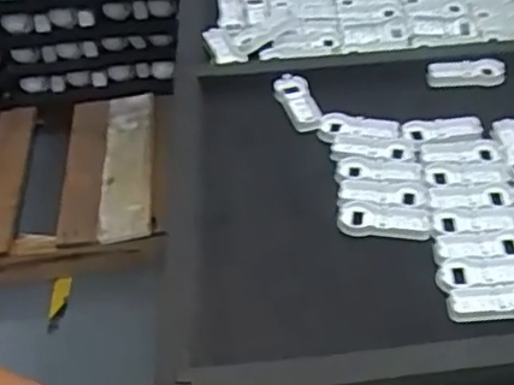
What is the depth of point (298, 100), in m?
0.51
